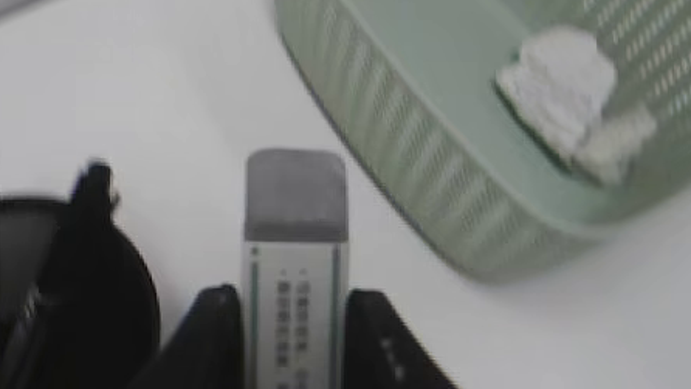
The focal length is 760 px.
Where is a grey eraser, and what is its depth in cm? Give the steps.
Pixel: (296, 188)
Edge pixels: (247, 194), (346, 197)
Apparent span = √((346 − 247)² + (197 − 194)²) = 99 px
Real span ≈ 1.5 cm
Distance = focal length × real span / apparent span = 760 × 1.5 / 99 = 11.5 cm
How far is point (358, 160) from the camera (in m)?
0.368
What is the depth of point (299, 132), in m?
0.373
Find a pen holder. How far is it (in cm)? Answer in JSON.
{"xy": [104, 335], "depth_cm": 23.7}
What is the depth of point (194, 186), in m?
0.352
